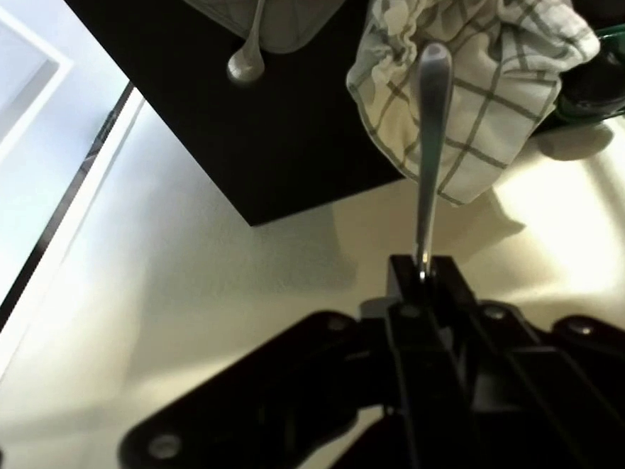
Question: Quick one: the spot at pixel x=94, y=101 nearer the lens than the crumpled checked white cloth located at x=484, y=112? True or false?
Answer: False

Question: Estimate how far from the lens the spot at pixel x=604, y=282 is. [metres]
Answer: 0.39

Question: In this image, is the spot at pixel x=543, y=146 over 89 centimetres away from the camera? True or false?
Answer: False

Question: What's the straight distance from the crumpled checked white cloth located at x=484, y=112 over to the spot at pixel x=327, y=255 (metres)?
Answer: 0.25

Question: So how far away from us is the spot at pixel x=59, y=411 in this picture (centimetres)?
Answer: 59

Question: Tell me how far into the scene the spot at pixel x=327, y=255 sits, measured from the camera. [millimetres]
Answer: 550

